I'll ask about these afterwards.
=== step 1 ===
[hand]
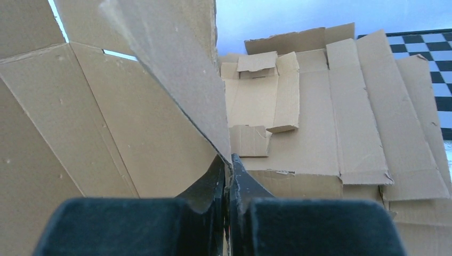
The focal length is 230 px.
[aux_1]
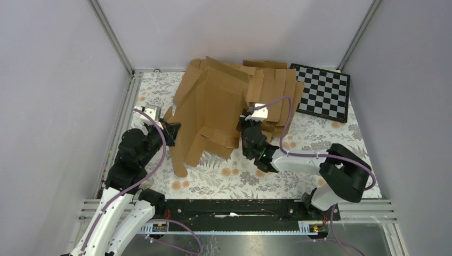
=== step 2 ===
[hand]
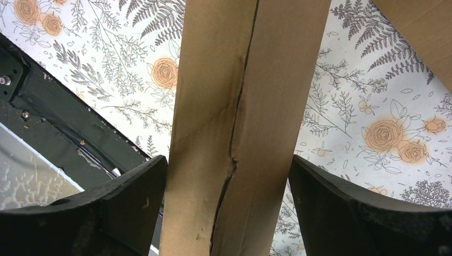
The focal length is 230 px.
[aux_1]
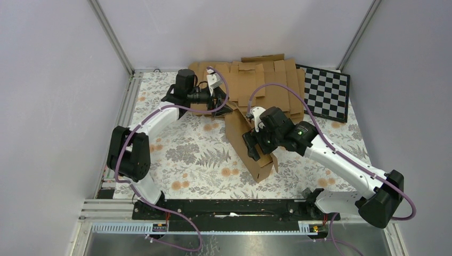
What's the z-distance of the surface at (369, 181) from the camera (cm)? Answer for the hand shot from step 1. 25.8 centimetres
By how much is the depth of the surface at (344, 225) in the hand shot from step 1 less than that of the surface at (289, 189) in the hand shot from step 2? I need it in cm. 28.9 centimetres
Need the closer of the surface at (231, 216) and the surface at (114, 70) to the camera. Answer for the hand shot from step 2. The surface at (231, 216)
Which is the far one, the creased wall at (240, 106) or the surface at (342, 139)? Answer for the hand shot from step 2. The surface at (342, 139)
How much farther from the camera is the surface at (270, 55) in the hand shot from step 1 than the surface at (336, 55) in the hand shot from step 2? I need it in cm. 23.5 centimetres
